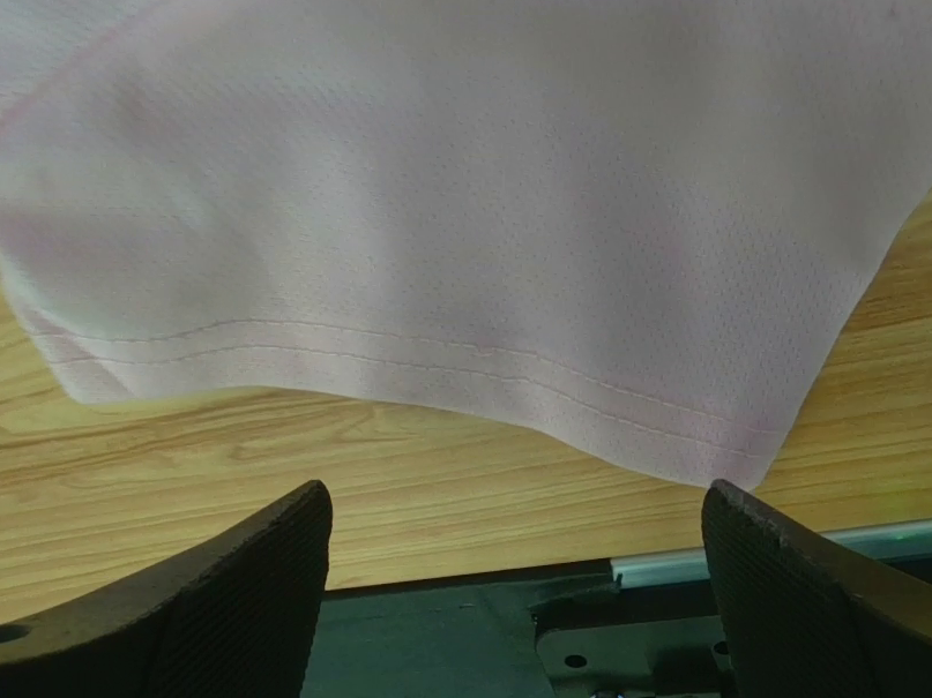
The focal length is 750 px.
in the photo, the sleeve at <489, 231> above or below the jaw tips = above
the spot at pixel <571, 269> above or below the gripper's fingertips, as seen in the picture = above
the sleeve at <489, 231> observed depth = 0.14 m
